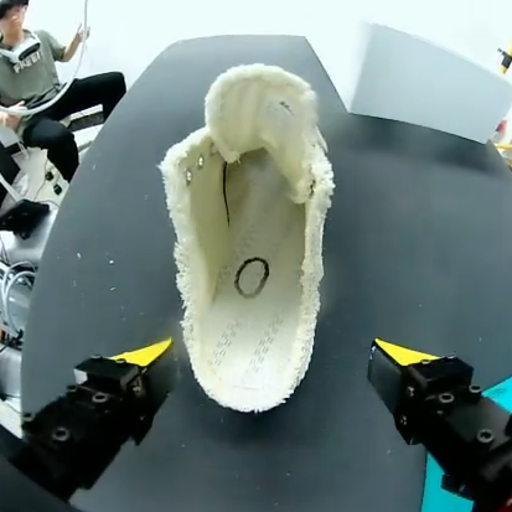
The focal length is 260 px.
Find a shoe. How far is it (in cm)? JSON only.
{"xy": [251, 244], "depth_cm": 20.2}
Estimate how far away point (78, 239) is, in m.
0.204
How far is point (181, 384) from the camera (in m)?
0.159
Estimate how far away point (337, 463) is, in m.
0.139
